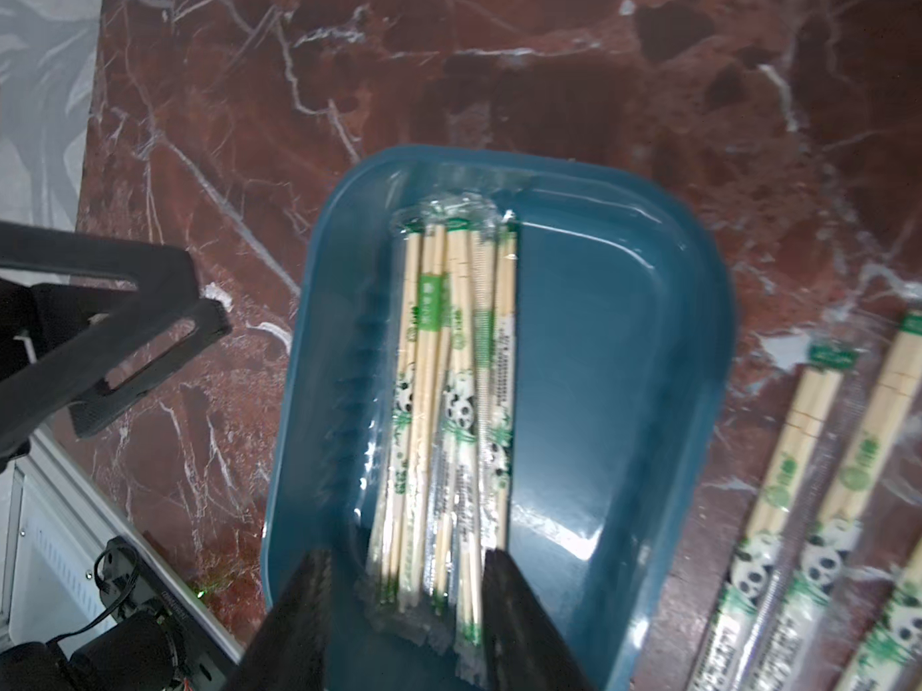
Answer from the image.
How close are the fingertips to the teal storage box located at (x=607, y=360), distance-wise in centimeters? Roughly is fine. Approximately 15 centimeters
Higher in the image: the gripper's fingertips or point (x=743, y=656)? The gripper's fingertips
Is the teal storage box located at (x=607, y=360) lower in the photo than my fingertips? No
